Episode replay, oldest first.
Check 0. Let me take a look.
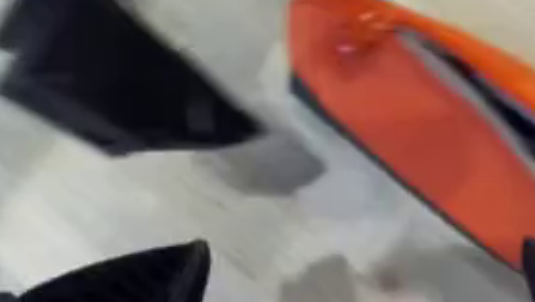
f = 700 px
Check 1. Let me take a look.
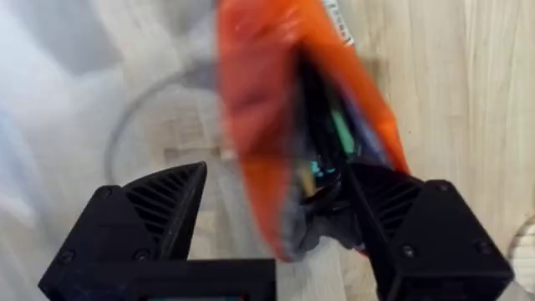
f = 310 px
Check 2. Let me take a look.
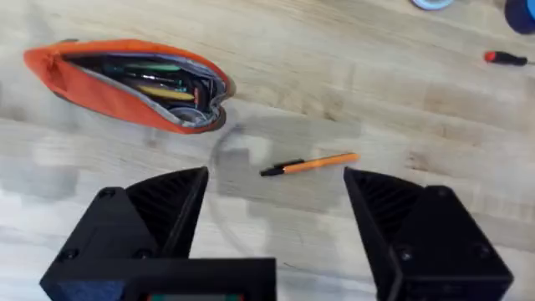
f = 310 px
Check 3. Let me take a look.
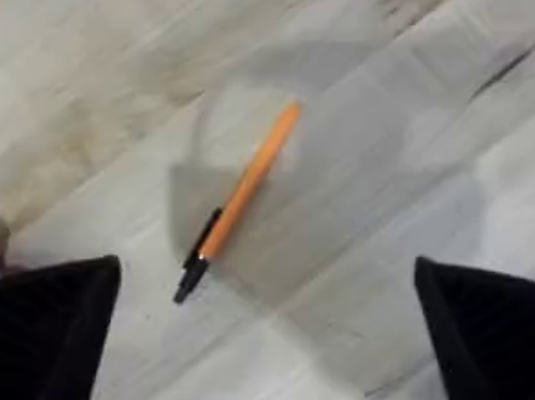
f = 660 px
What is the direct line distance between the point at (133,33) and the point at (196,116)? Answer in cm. 6.7 cm
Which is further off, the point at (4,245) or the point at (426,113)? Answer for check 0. the point at (4,245)
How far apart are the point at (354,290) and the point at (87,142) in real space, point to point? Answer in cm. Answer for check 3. 19.5 cm
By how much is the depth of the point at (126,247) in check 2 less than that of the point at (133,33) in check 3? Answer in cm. 31.1 cm
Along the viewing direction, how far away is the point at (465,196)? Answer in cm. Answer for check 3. 42.0 cm
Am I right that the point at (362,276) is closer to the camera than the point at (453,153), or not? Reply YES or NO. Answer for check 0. NO
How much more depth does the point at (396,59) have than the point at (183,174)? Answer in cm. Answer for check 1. 8.3 cm
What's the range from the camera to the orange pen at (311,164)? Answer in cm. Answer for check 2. 43.5 cm
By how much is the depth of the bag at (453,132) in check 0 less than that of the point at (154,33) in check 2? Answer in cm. 8.8 cm
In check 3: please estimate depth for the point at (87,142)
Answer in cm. 42.3 cm
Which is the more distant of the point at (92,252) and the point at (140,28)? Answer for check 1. the point at (140,28)
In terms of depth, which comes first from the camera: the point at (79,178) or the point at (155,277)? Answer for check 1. the point at (155,277)
